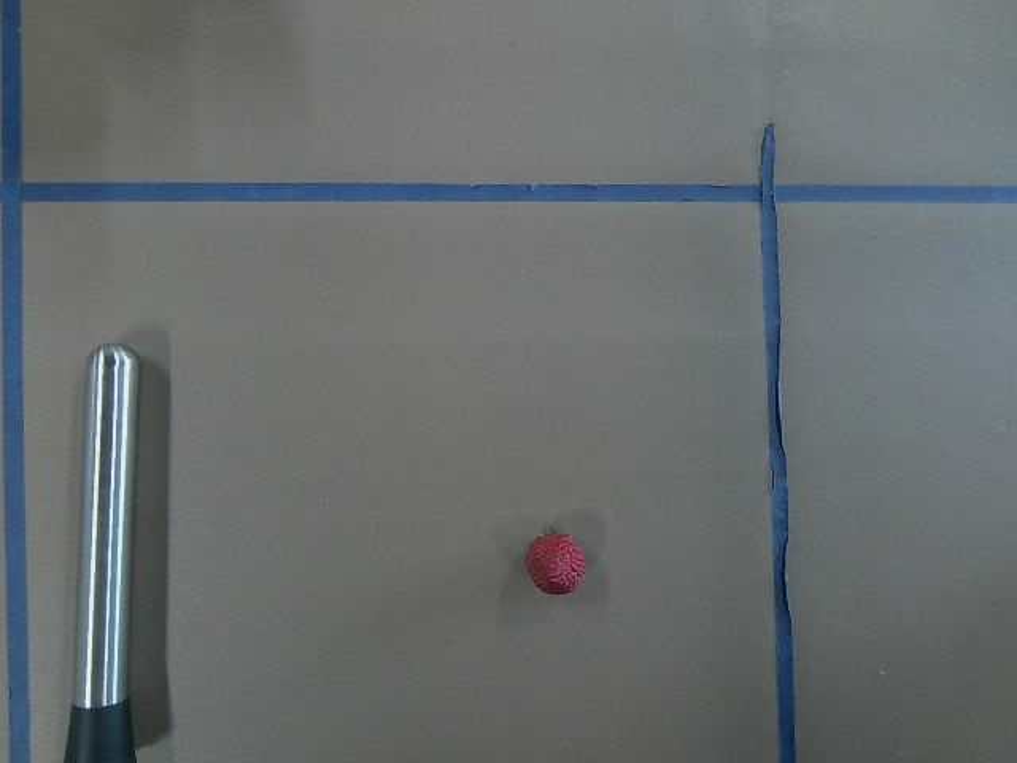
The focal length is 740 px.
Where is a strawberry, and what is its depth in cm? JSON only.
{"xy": [556, 560], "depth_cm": 36.7}
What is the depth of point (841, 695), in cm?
41.2
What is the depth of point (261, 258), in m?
0.384
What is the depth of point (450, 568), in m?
0.390
